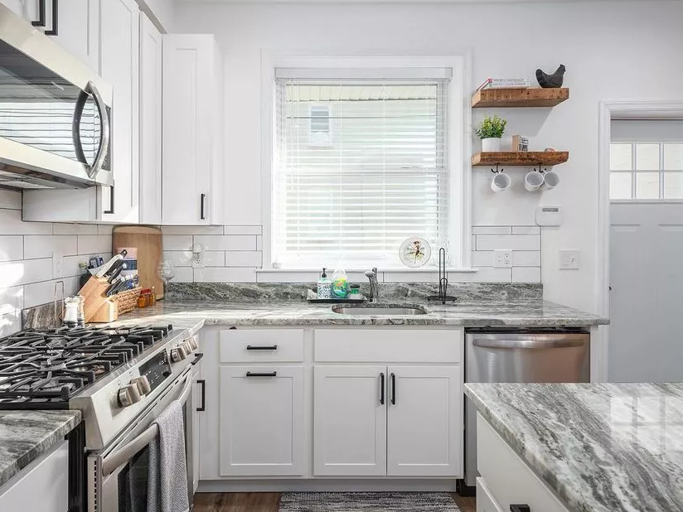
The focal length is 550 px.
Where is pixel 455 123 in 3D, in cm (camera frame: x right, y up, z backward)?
(69, 81, -334)

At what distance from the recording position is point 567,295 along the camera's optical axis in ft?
10.9

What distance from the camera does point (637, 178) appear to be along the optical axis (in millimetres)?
3443

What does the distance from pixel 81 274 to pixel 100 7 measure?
1.21 m

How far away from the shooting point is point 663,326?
136 inches

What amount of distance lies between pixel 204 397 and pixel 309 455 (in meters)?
0.58

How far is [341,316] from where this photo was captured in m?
2.65

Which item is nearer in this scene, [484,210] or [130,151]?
[130,151]

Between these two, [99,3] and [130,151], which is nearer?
[99,3]

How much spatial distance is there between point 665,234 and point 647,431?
2797mm

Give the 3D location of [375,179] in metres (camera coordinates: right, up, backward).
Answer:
(0.21, 0.48, -3.41)

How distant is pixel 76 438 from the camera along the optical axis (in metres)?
1.27

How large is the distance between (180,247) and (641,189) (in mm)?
2841

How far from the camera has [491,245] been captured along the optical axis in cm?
331

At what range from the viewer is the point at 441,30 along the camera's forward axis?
326 cm

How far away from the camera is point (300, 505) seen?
262 centimetres

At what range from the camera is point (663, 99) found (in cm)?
330

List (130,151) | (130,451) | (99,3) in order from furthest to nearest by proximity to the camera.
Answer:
(130,151) > (99,3) > (130,451)

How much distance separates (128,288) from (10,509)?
1.82 meters

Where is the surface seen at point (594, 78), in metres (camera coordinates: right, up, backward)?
(1.51, 1.06, -3.30)

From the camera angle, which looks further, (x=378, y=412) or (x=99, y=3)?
(x=378, y=412)

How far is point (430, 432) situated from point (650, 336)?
1.71 metres

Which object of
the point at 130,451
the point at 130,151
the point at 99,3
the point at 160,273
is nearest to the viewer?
the point at 130,451
